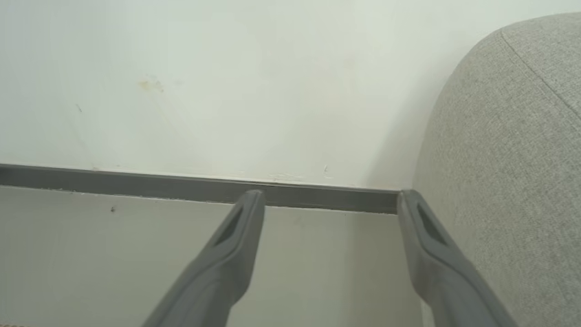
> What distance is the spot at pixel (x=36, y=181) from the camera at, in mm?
~689 mm
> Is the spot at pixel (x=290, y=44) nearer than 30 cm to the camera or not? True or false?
false
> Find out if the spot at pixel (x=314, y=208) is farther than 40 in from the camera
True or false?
false
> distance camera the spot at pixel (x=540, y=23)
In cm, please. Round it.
~25 cm
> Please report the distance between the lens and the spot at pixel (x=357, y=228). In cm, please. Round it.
~53 cm
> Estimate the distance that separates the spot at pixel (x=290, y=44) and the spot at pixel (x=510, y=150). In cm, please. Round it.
~30 cm
